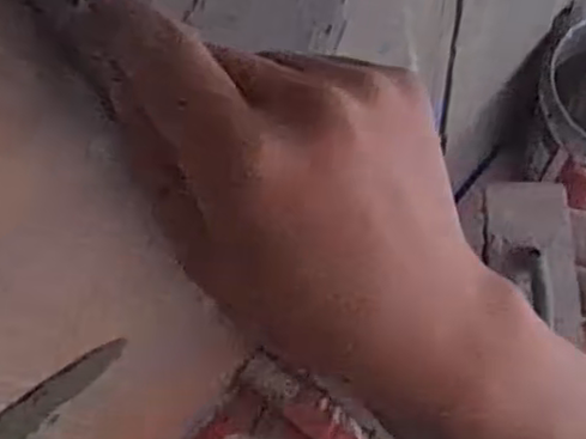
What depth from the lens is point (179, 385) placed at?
1657mm

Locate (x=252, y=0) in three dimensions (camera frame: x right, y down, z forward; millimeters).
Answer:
(-30, -172, 634)

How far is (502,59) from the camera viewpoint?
140.2 centimetres

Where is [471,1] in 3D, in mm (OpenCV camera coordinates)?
(232, -284, 1013)

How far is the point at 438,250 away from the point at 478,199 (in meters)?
1.150

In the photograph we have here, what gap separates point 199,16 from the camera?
0.599m

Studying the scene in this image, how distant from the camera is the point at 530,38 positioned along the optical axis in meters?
1.424

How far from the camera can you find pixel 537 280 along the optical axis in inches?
48.83

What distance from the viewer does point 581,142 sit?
1384mm

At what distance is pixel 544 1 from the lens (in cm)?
134.7

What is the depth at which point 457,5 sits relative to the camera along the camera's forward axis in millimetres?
993

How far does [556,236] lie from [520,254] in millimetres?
66

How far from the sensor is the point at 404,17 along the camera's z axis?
0.896 meters

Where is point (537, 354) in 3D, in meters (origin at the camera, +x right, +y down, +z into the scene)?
(0.089, 0.049, 0.285)
